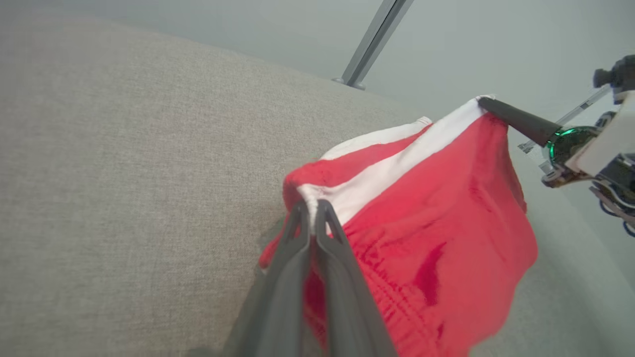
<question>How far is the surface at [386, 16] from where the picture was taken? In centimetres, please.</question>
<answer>55.5</answer>
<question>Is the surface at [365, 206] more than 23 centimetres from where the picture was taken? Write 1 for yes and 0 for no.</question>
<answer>0</answer>
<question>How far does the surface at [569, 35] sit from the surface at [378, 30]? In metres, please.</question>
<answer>0.617</answer>
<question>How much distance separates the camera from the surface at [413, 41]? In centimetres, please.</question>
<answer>61.7</answer>
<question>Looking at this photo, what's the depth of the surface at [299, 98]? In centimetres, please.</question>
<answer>26.6</answer>
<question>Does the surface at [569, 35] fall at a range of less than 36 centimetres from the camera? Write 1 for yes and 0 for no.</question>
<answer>0</answer>
